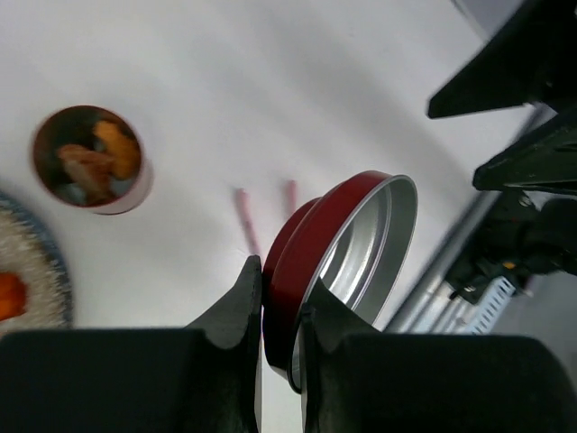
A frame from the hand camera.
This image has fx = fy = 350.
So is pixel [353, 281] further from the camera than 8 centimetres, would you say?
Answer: Yes.
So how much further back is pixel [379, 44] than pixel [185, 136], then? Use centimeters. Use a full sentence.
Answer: Compared with pixel [185, 136], pixel [379, 44] is farther from the lens by 8.6 centimetres.
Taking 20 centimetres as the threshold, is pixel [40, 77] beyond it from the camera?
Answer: Yes.
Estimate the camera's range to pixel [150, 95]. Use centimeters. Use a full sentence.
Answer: The camera sees pixel [150, 95] at a depth of 39.3 centimetres.
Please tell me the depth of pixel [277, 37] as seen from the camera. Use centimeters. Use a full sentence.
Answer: From the viewpoint of this photo, pixel [277, 37] is 44.3 centimetres away.
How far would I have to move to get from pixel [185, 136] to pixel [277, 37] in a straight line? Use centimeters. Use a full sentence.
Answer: The real-world distance between pixel [185, 136] and pixel [277, 37] is approximately 17.6 centimetres.
